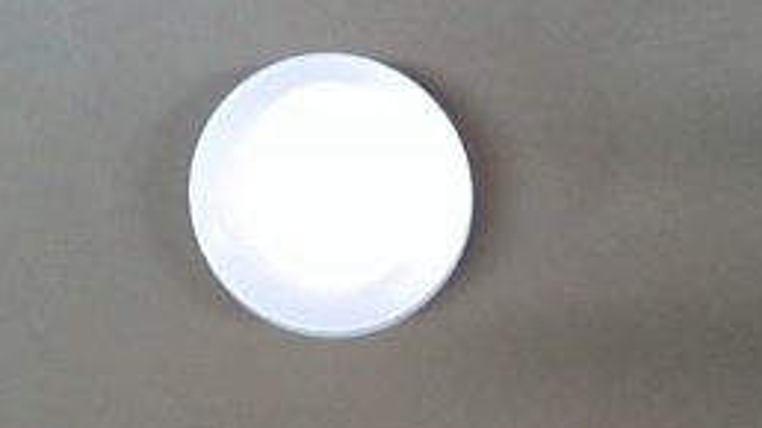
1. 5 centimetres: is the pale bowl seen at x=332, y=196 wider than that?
Yes.
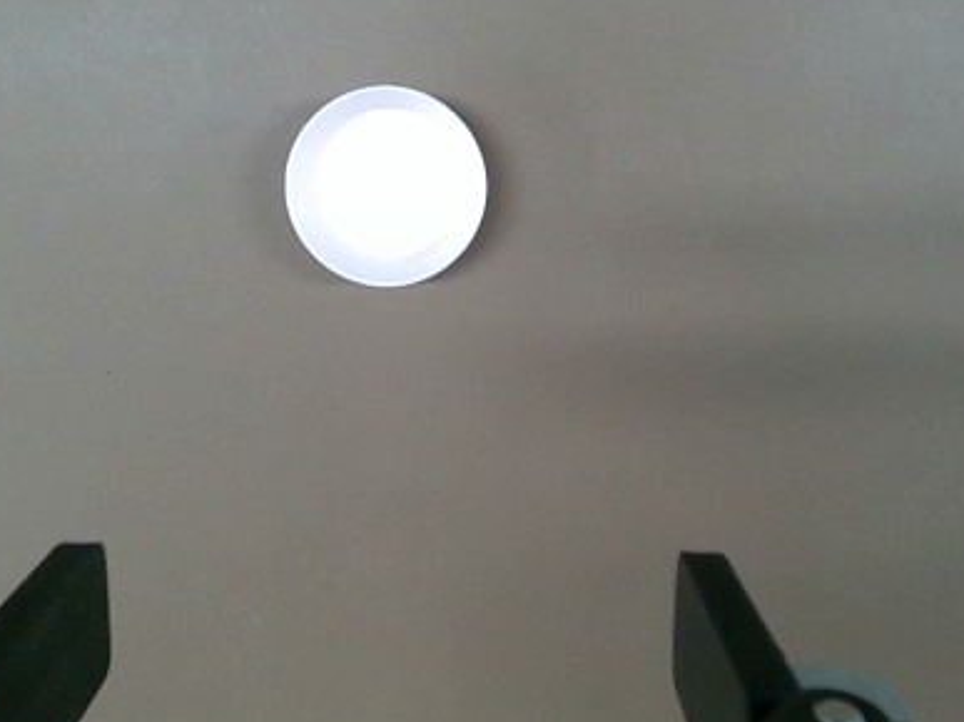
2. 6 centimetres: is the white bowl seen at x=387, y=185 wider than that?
Yes.
